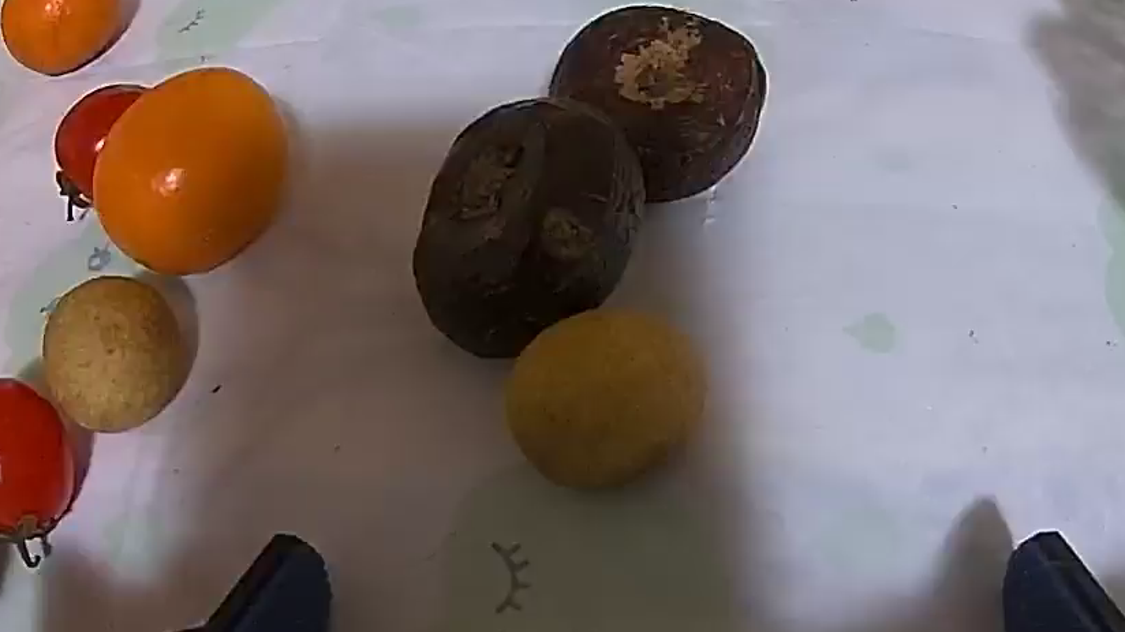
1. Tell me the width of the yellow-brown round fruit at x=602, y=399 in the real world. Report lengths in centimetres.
around 2.7cm
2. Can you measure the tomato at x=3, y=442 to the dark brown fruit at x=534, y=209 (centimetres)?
around 9.6cm
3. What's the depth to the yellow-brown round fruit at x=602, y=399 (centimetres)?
around 11.1cm
